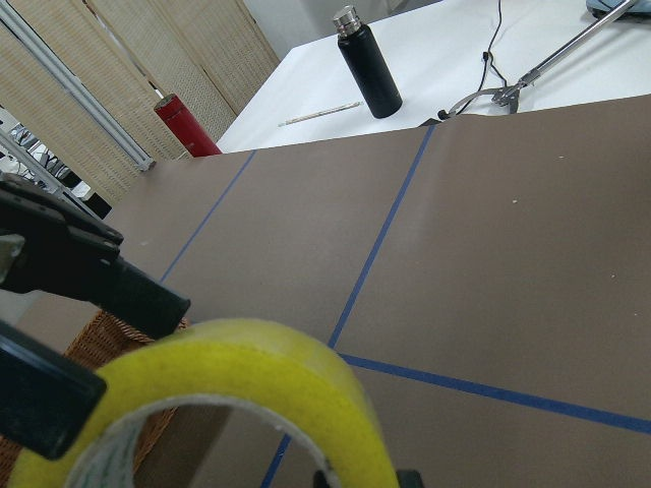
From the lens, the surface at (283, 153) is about 91.2 centimeters away.
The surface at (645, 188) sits 47.5 centimeters from the camera.
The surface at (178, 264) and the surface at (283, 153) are 29.0 centimeters apart.
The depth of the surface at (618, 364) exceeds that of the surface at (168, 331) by 15.4 centimeters.
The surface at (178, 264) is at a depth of 82.6 centimeters.
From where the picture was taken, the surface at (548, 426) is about 37.5 centimeters away.
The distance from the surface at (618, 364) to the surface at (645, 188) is 20.0 centimeters.
